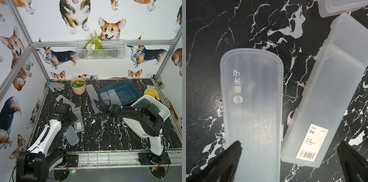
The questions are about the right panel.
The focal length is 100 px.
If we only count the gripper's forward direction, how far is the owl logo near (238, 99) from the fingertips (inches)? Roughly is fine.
2 in in the pointing direction.
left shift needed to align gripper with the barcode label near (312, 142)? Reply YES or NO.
NO
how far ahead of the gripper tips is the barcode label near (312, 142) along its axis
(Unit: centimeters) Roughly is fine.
4 cm ahead.
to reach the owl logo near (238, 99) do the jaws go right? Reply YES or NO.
NO
